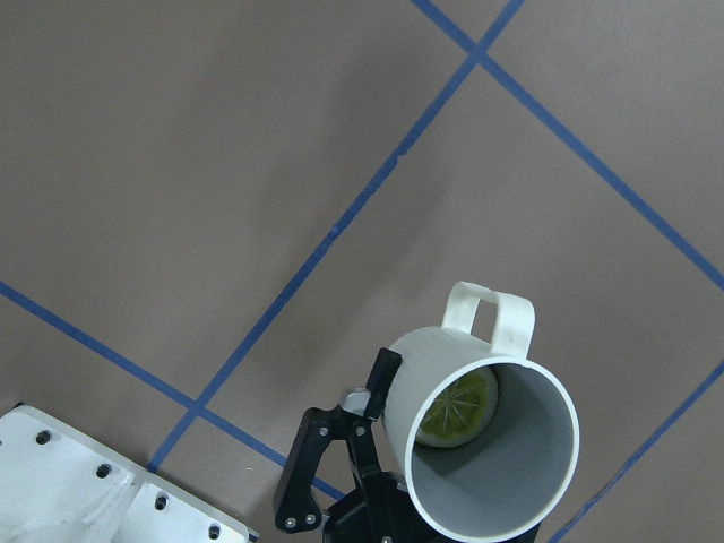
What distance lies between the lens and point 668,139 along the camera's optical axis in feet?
1.514

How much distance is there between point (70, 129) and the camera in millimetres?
414

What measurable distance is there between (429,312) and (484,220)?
9.7 centimetres

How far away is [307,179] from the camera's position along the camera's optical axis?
44.1cm

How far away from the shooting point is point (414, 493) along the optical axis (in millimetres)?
236

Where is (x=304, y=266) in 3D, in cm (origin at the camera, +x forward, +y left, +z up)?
(46.0, 5.0, 0.7)

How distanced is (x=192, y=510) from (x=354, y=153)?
0.363 metres

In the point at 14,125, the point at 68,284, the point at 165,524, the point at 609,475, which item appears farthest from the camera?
the point at 609,475

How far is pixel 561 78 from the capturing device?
44.0cm

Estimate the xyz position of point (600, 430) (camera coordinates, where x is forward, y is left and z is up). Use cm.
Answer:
(53.1, -24.0, -15.8)

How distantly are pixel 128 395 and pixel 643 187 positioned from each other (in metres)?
0.499

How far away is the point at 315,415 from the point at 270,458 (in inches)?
10.29

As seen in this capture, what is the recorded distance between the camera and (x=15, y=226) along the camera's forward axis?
42.9 cm

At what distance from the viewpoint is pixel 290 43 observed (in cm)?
41.3

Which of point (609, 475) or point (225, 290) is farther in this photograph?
point (609, 475)

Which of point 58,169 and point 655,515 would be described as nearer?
point 58,169

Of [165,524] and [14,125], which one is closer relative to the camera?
[14,125]

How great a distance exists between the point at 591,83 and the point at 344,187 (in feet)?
0.740

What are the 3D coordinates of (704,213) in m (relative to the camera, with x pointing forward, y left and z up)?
(0.482, -0.314, 0.056)

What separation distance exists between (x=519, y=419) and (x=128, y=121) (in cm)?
36.1

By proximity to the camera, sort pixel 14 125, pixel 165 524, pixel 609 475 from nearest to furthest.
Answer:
pixel 14 125 → pixel 165 524 → pixel 609 475

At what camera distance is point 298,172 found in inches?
17.29

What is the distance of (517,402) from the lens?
284 mm
